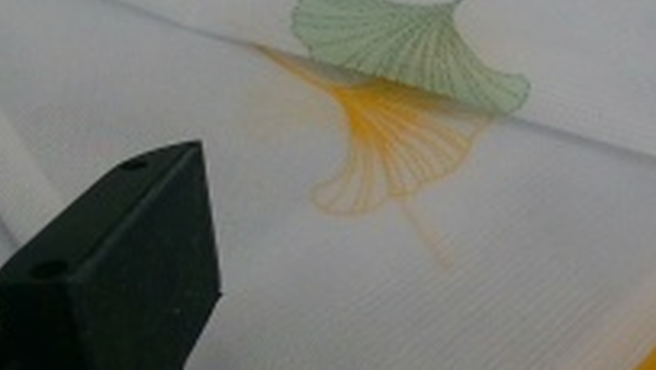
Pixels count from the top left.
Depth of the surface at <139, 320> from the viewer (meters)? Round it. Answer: about 0.08 m
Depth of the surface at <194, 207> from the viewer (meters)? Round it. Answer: about 0.09 m
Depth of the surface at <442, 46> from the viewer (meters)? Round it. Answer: about 0.16 m
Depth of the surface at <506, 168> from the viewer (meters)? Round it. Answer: about 0.14 m
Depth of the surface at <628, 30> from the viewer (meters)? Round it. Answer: about 0.16 m
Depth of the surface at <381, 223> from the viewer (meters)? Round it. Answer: about 0.14 m
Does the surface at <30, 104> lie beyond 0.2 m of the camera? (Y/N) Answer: N
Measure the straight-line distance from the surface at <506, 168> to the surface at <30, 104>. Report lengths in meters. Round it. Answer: about 0.10 m
